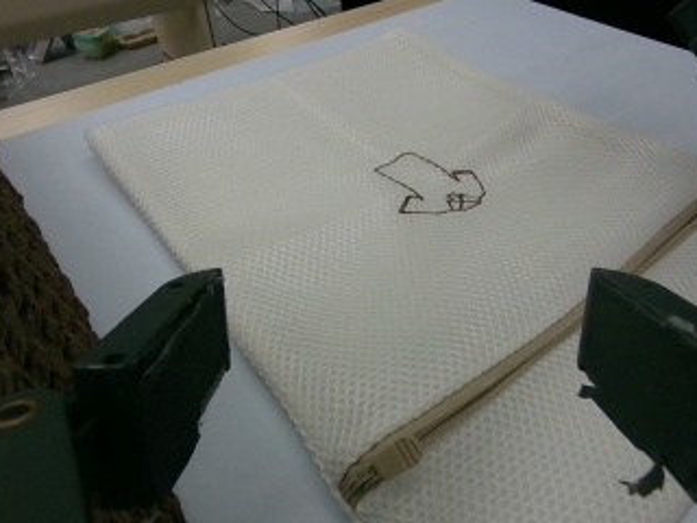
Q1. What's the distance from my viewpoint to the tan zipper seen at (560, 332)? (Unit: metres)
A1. Around 0.217 metres.

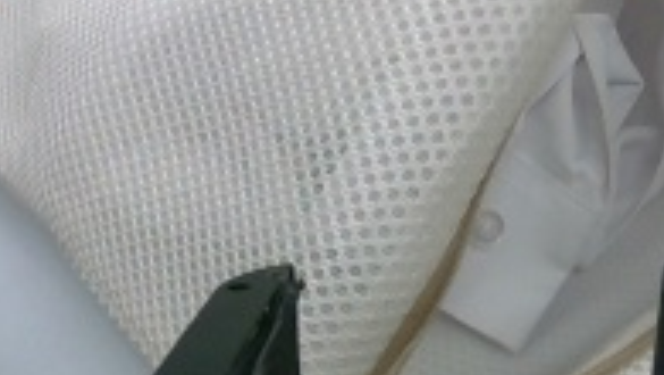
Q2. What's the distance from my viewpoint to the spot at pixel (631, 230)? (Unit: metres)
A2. Around 0.228 metres.

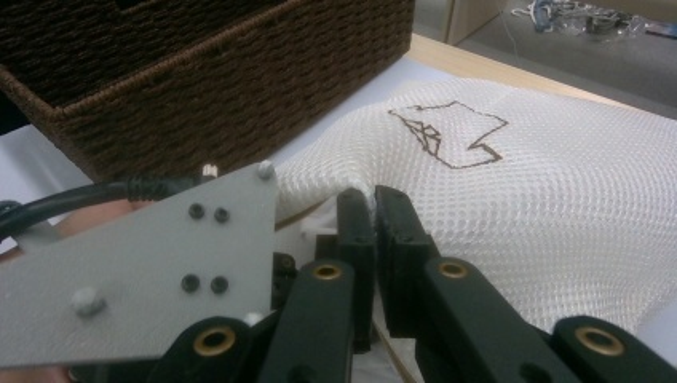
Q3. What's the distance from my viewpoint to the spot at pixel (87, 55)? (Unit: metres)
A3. Around 0.390 metres.

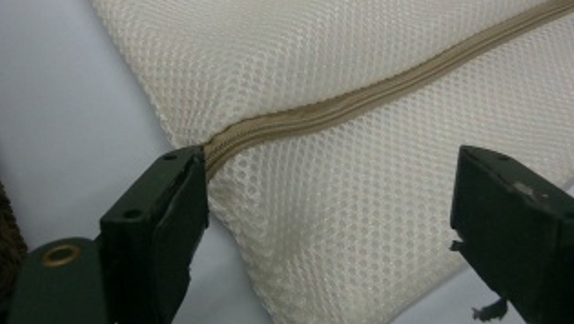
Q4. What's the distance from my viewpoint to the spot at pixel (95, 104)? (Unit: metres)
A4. Around 0.164 metres.

